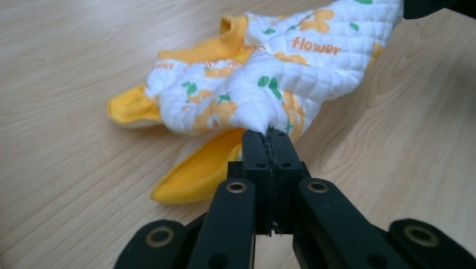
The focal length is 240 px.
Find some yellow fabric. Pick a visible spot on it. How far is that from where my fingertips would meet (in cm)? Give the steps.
Where the fingertips would meet: pixel (258, 150), depth ≈ 11.4 cm
Yellow fabric: pixel (133, 110), depth ≈ 19.1 cm
Forward = object depth - fingertip depth = 19.1 - 11.4 = 7.7 cm
Right of the fingertips ≈ -9.2 cm
Down from the fingertips ≈ -2.7 cm
Straight-line distance = √(forward² + right² + down²) = √(7.7² + (-9.2)² + (-2.7)²) = 12.3 cm
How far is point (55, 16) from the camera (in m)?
0.292
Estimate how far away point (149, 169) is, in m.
0.187
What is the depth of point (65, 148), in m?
0.192
